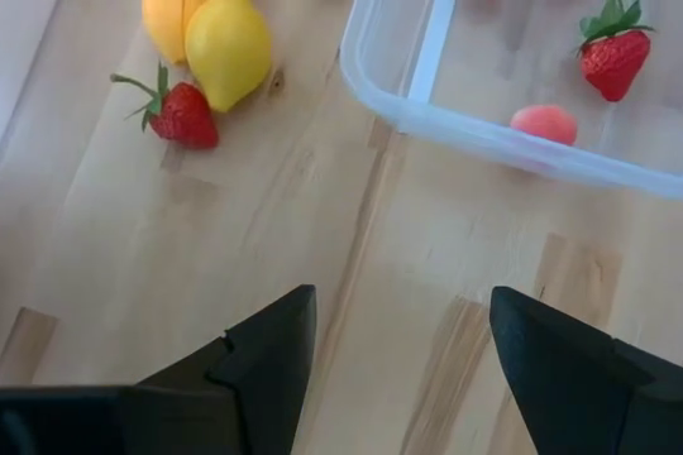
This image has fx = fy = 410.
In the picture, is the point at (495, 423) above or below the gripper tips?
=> The point at (495, 423) appears below the gripper tips in the picture.
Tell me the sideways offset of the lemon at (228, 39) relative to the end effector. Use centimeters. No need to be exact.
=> Probably 8 centimeters to the left.
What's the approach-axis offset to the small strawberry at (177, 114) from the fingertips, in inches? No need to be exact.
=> That'd be 5 inches.
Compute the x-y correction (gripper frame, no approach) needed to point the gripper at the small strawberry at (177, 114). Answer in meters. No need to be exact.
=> Move 0.11 meters to the left and 0.04 meters up.
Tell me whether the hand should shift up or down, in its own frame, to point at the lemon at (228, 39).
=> In the gripper's frame, the vertical direction toward the lemon at (228, 39) is up.
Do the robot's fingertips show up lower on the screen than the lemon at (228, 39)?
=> Yes.
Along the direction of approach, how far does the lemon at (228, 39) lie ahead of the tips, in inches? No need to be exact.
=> 5 inches more.
